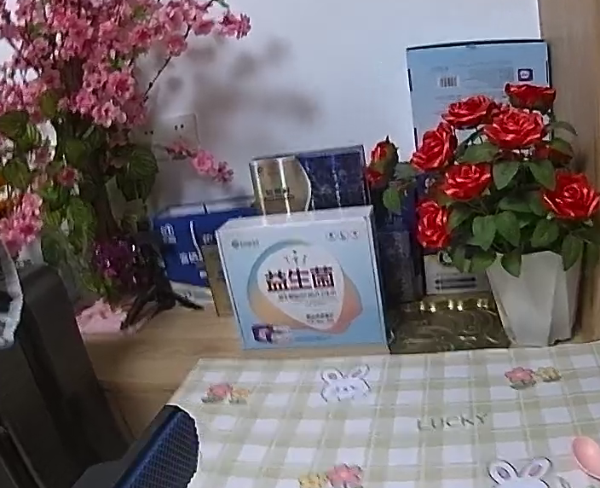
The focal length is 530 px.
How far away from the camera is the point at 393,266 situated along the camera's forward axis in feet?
3.280

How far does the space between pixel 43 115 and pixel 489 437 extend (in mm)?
1019

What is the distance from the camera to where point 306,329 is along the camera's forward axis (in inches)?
36.96

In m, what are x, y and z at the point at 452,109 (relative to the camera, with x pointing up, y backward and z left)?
(0.194, -0.711, -0.212)

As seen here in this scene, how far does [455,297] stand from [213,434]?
569 millimetres

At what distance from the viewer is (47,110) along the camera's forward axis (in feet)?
3.225

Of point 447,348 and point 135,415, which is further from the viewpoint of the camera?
point 135,415

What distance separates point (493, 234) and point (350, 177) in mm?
353

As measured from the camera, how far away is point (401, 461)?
58.5 cm

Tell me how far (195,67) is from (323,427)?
2.737 ft

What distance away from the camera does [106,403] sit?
958mm

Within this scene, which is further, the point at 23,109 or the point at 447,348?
the point at 23,109

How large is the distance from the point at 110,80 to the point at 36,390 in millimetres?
501

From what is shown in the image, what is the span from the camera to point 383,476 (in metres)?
0.567

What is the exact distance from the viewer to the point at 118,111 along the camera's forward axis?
68.2cm

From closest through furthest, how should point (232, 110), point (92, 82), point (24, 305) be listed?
point (24, 305)
point (92, 82)
point (232, 110)

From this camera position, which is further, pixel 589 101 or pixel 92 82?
pixel 92 82

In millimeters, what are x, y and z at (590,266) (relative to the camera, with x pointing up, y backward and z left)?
(-34, -716, -442)

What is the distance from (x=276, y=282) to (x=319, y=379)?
0.200m

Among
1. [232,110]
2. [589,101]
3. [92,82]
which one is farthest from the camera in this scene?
[232,110]

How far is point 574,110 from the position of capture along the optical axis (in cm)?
73.9

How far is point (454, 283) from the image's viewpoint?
103.9cm

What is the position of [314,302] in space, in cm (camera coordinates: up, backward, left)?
(-10.2, -91.7, -2.4)
